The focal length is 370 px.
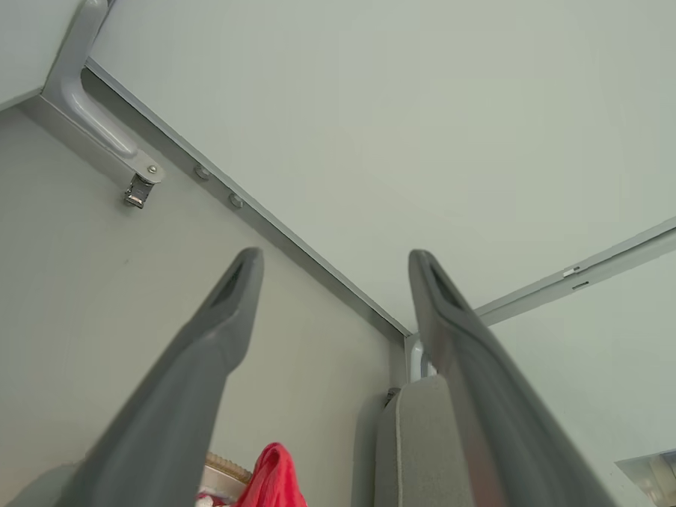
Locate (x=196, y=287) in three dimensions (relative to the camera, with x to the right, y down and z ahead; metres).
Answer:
(-0.267, 0.064, 0.676)

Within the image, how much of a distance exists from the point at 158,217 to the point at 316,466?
561 mm

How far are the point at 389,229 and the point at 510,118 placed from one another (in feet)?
1.005

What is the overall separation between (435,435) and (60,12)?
85.0 centimetres

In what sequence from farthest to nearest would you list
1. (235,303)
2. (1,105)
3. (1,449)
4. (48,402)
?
(1,105)
(48,402)
(1,449)
(235,303)

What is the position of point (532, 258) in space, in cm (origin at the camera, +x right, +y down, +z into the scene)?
(42.7, 1.1, 80.9)

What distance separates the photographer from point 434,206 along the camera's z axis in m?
0.760

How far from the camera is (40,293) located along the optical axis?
18.66 inches

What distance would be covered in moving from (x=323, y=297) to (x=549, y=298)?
547mm

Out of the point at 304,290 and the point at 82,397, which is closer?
the point at 82,397

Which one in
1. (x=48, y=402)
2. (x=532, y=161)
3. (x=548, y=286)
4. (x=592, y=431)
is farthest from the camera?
(x=592, y=431)

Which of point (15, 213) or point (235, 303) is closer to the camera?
point (235, 303)

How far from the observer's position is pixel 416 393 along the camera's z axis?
728 millimetres

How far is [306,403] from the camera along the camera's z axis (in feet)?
2.368

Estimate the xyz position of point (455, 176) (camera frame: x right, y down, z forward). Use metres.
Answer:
(0.225, -0.148, 0.717)

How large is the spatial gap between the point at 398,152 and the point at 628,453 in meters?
1.334

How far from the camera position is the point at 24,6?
38.6cm

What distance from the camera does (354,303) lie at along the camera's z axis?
104.2cm

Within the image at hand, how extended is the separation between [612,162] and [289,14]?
24.17 inches

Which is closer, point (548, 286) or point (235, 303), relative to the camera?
point (235, 303)

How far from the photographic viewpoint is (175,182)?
2.542ft

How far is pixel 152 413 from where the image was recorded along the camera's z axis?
0.065 m

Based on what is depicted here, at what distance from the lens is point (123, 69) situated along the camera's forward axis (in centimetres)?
66.2
